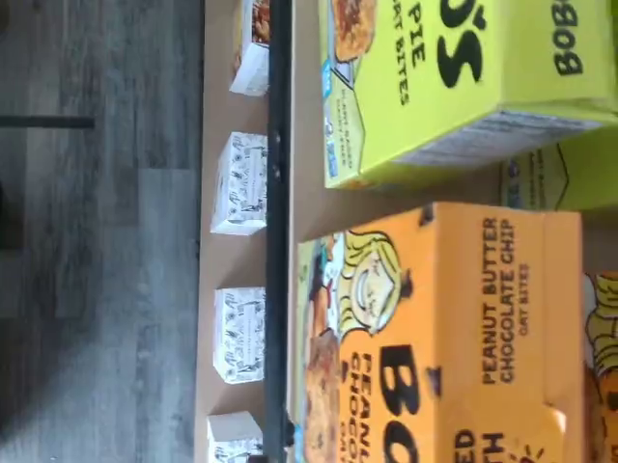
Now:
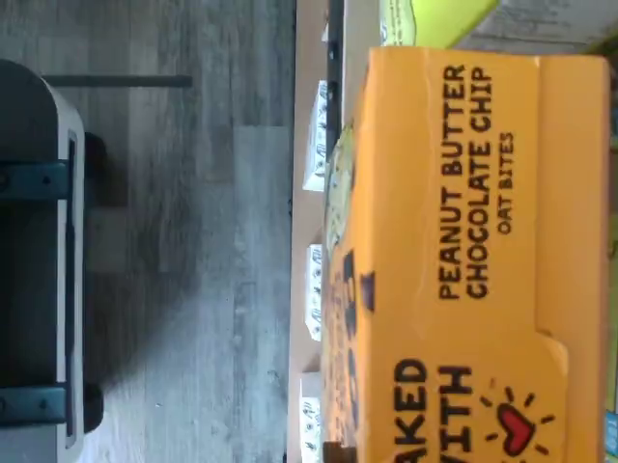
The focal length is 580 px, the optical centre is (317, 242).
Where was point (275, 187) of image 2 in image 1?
[181, 229]
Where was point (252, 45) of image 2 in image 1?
[158, 90]
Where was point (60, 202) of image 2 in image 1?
out of view
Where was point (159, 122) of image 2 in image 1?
[59, 163]
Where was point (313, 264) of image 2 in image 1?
[226, 308]
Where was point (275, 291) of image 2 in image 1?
[180, 334]
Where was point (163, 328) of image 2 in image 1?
[60, 376]
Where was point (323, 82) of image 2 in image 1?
[237, 135]
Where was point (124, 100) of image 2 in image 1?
[21, 141]
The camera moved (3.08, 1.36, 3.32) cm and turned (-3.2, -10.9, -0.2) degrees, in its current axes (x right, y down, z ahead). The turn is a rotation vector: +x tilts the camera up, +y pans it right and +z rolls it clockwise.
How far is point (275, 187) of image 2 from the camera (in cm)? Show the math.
In image 1: (181, 229)
Lens distortion: small
With the camera's turn undone = (181, 229) rotated by (3.2, 10.9, 0.2) degrees = (294, 197)
Shift in x = 294 − 275 = 19 px
Pixels from centre = 294 − 317 = -23 px
Depth = (focal length × move right − pixels from centre × move ahead) ÷ shift = (580 × 3.08 − (-23) × 3.32) ÷ 19 = (1786.4 − (-76.36)) ÷ 19 = 1862.76 ÷ 19 = 98.0 cm
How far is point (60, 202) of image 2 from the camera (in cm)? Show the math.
In image 1: out of view, so can't triangulate
Depth by eye ≈ 64.1 cm
